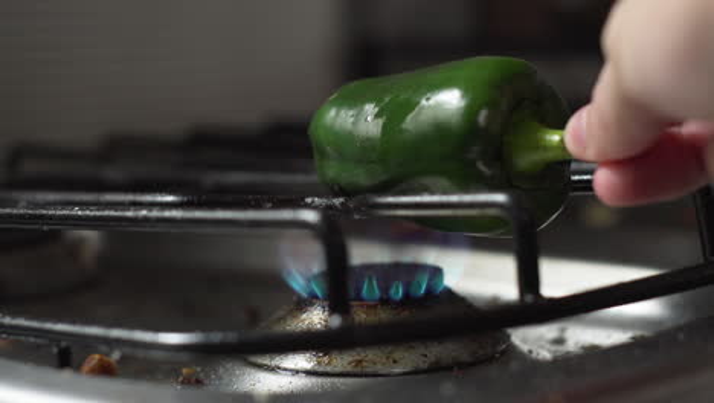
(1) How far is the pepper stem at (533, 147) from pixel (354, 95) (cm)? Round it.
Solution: 9cm
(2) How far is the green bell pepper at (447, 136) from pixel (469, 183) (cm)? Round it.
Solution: 2cm
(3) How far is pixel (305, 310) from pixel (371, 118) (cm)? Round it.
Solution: 9cm
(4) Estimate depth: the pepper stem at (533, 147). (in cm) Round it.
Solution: 55cm
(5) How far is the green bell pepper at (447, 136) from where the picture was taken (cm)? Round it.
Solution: 56cm
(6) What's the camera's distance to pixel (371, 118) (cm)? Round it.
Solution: 59cm
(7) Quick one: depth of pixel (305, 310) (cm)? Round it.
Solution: 57cm
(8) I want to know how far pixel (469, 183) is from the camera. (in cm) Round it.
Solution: 56cm
